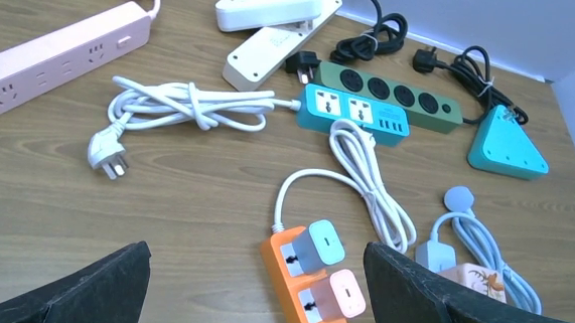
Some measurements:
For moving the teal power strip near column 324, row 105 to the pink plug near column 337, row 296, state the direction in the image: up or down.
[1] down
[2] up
1

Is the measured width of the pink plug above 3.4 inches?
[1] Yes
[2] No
2

